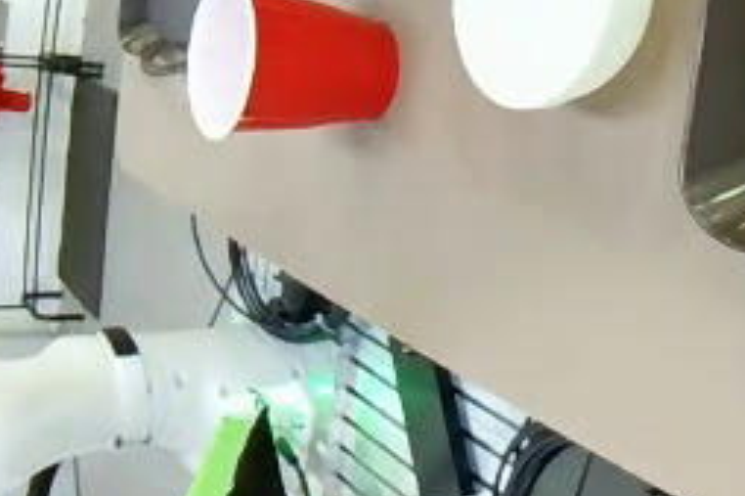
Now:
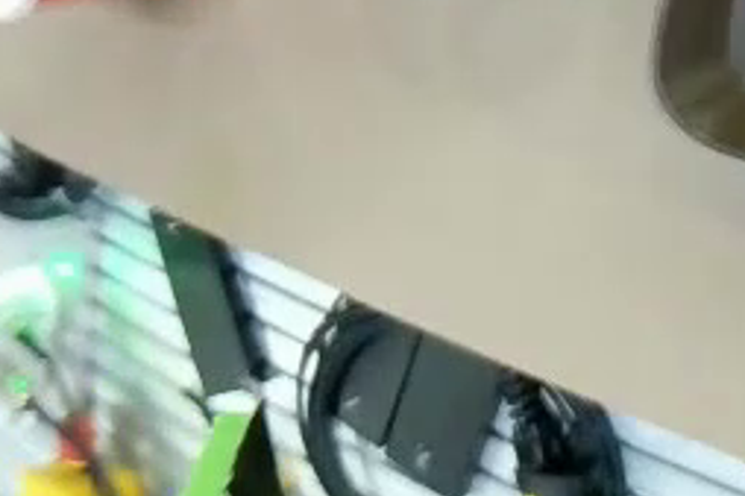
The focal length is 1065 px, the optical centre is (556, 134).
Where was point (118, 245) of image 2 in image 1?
[368, 368]
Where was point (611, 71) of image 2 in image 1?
[672, 186]
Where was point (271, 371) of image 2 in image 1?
[477, 484]
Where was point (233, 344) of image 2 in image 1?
[448, 459]
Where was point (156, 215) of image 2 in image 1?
[393, 340]
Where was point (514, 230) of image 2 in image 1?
[602, 330]
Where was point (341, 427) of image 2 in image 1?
out of view
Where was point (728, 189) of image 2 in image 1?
out of view
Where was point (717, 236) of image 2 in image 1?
out of view
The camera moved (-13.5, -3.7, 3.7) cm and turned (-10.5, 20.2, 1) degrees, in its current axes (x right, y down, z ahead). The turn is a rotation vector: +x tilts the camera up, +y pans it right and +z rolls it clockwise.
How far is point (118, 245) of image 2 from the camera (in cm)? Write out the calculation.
Match in image 1: (368, 368)
Lens distortion: too large to triangulate
Depth ≈ 79.5 cm
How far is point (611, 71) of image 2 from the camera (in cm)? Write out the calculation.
Match in image 1: (672, 186)
Lens distortion: small
With the camera's turn undone = (672, 186) rotated by (10.5, -20.2, -1) degrees = (288, -12)
Shift in x = 288 − 611 = -323 px
Pixels from centre = 288 − 556 = -268 px
Depth = (focal length × move right − pixels from centre × move ahead) / shift = (1065 × (-13.5) − (-268) × 3.7) / (-323) = (-14377.5 − (-991.6)) / (-323) = -13385.9 / (-323) = 41.4 cm
